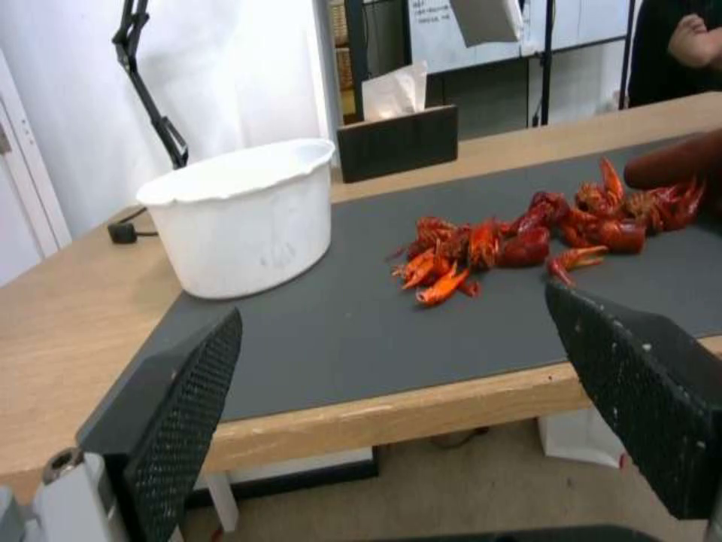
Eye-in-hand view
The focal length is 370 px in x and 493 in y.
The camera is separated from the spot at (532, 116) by 110 inches.
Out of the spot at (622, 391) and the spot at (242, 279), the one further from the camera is the spot at (242, 279).
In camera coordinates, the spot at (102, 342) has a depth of 15 inches.
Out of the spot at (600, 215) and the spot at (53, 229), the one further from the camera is the spot at (53, 229).
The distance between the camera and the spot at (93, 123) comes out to 34 inches.
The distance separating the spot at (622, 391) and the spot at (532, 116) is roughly 123 inches.
